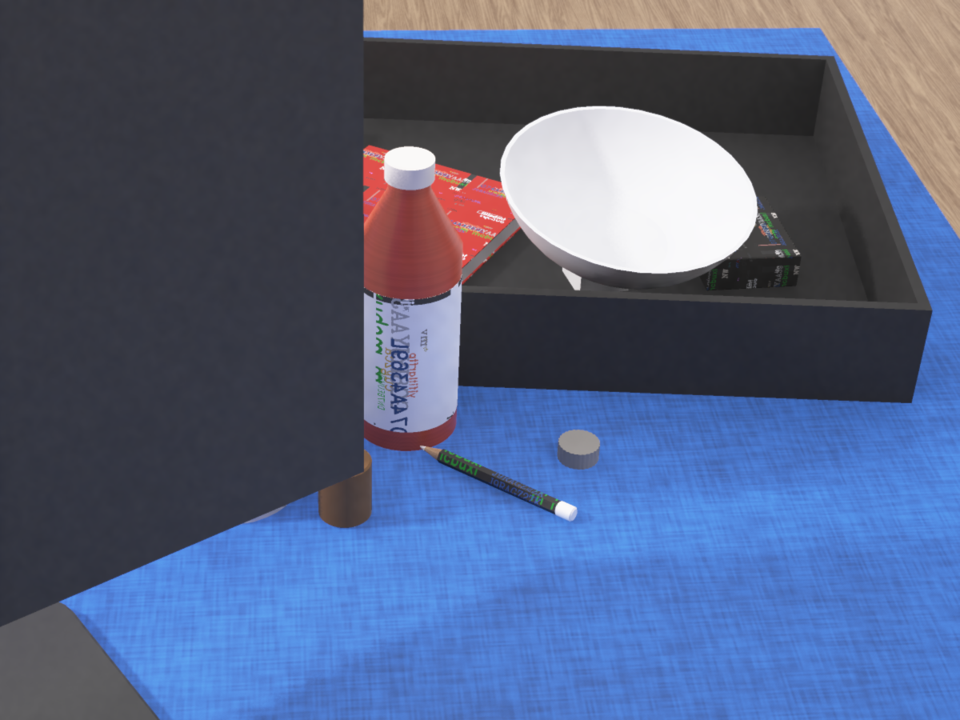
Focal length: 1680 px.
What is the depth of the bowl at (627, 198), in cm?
117.9
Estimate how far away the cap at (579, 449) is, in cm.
104.0
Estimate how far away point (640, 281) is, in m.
1.13
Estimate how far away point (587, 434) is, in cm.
107.7
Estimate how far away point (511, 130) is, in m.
1.45
